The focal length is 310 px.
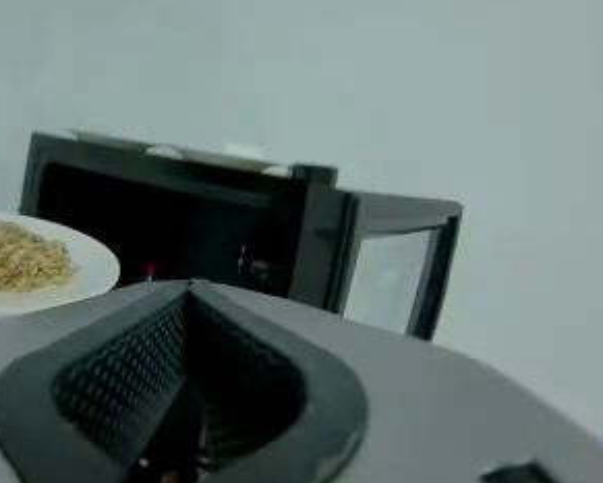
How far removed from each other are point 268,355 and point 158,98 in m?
0.684

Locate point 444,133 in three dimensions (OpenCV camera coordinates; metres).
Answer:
(0.282, -0.185, 0.593)

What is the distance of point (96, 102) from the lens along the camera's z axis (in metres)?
0.594

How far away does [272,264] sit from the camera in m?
0.340

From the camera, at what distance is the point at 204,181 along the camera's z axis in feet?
0.951

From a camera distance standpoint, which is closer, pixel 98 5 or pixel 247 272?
pixel 247 272

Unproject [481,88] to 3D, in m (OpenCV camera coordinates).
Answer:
(0.370, -0.263, 0.569)

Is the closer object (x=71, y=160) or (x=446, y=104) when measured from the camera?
(x=71, y=160)

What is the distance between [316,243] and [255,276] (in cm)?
12.1

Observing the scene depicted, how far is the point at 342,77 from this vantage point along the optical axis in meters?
0.577

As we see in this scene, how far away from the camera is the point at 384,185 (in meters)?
0.622

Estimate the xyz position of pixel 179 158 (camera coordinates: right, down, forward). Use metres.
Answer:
(-0.118, -0.078, 0.287)

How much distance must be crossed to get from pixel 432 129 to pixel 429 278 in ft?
0.892

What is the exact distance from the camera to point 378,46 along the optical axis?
0.558m

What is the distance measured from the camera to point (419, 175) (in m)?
0.614

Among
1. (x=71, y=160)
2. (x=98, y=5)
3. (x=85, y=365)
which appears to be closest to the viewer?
(x=85, y=365)

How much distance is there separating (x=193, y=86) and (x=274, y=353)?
2.147ft

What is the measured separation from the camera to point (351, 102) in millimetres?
588

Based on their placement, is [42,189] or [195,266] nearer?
[42,189]

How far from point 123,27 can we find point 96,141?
0.515 m

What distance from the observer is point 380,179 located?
2.030 ft

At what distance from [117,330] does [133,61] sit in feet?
2.429

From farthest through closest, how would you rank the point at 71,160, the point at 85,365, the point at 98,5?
1. the point at 98,5
2. the point at 71,160
3. the point at 85,365
